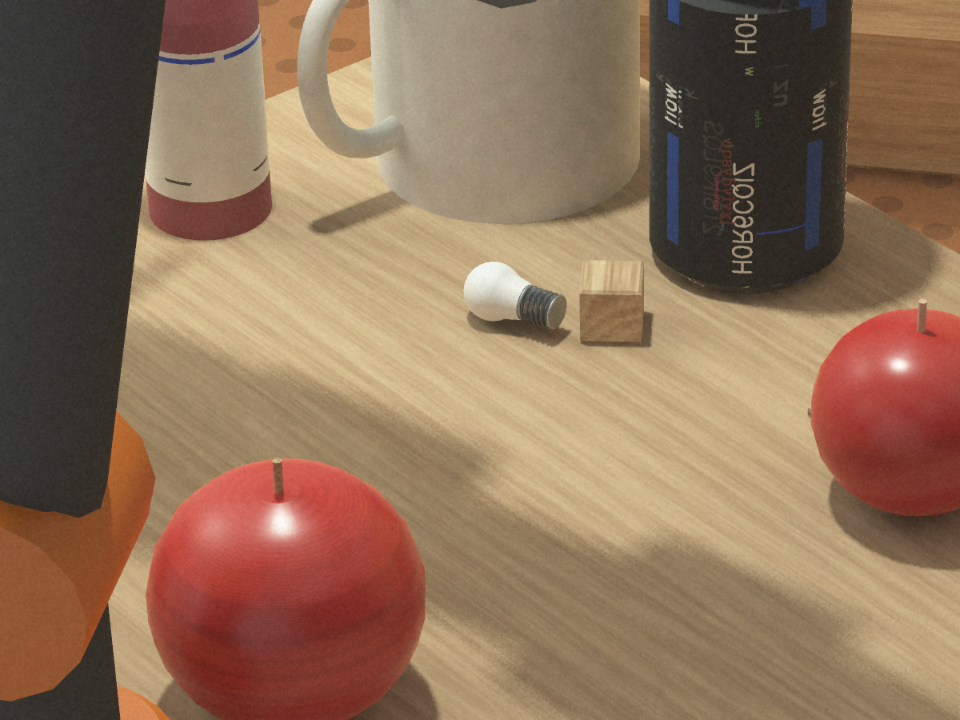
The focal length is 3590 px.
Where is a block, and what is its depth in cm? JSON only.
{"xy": [611, 301], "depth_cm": 114.1}
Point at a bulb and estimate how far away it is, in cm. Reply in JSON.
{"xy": [511, 297], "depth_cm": 115.0}
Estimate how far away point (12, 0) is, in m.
0.784
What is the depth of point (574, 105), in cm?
119.4
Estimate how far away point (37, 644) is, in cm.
87.3
